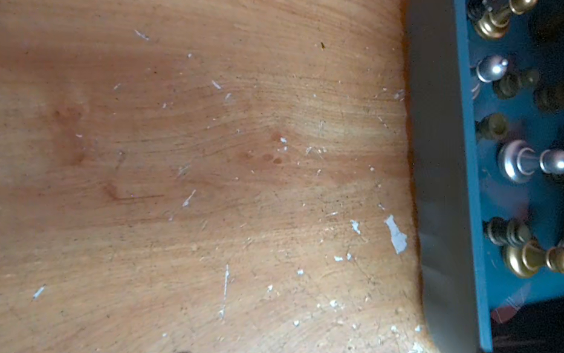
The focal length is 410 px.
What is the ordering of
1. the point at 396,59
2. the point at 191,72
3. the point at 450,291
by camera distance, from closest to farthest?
the point at 450,291
the point at 191,72
the point at 396,59

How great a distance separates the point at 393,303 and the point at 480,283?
0.071m

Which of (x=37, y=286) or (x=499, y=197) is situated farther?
(x=499, y=197)

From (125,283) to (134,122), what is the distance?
67 mm

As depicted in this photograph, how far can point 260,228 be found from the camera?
0.675 feet

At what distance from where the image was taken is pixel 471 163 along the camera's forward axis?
15.7 centimetres

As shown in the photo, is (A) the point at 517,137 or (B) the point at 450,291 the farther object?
(A) the point at 517,137

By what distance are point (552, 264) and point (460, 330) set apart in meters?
0.074

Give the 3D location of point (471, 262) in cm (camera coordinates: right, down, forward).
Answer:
(7.5, 3.1, 15.6)

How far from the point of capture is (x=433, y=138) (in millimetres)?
190

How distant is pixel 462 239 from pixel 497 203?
0.091 metres

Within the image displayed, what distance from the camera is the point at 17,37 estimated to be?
18.8 centimetres

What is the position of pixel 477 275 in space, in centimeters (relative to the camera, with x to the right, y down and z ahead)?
(7.7, 3.6, 15.4)

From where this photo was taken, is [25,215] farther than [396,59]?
No

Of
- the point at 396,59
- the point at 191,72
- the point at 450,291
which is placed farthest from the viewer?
the point at 396,59

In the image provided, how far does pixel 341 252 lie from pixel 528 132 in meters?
0.145

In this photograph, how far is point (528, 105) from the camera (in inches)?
9.65

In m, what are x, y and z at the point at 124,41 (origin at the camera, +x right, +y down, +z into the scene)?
(-0.072, -0.060, 0.197)

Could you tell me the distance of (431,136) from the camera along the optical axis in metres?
0.192

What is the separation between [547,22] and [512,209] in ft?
0.383

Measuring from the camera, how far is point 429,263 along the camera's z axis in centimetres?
20.0

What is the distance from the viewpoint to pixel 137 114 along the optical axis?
7.74 inches

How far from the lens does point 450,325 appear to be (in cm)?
18.0
